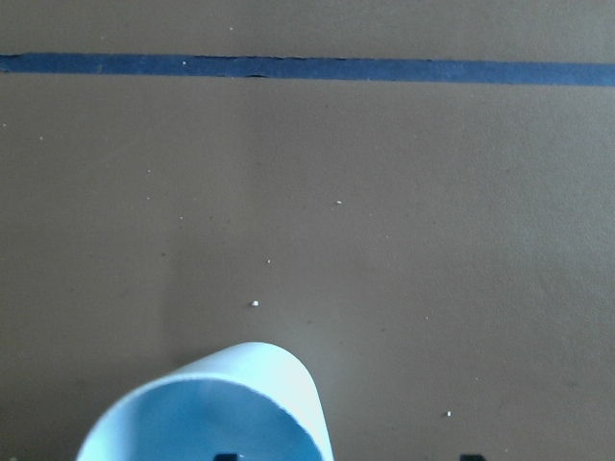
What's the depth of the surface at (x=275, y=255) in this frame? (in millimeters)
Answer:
207mm
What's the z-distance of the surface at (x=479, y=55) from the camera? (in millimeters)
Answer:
202mm
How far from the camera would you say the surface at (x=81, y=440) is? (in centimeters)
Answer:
21.2cm
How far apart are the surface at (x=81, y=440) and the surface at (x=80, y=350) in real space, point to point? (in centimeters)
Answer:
4.3cm
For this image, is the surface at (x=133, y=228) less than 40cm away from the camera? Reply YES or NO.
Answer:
YES
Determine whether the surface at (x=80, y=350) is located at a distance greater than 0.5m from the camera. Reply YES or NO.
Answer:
NO
